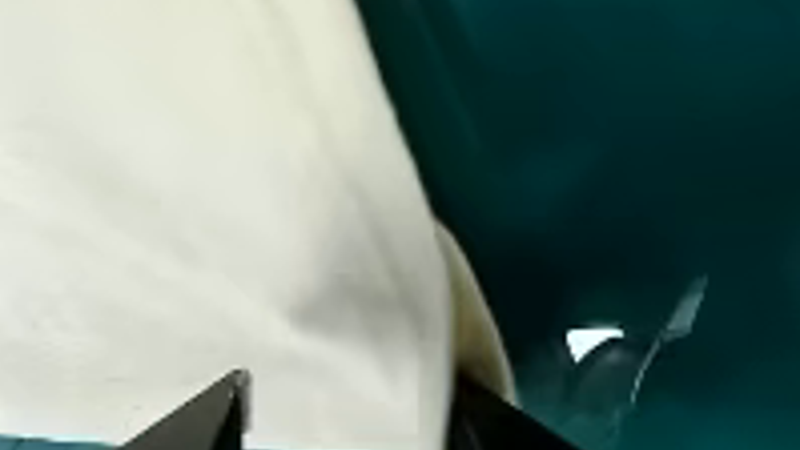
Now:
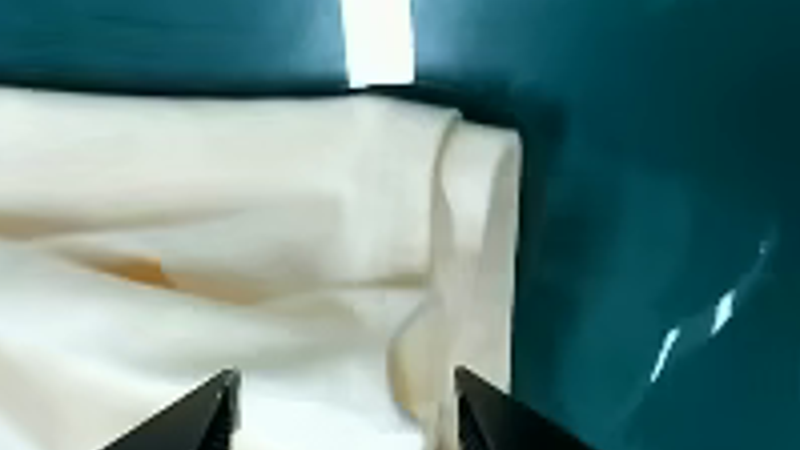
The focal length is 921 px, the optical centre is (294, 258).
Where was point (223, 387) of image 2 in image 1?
on the gripper
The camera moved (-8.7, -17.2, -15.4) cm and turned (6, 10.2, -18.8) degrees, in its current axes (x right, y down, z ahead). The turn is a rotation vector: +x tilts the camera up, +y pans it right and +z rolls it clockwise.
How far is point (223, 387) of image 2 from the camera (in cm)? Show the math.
Same point in image 1: it moves with the camera, so can't triangulate
Depth ~ 15.8 cm
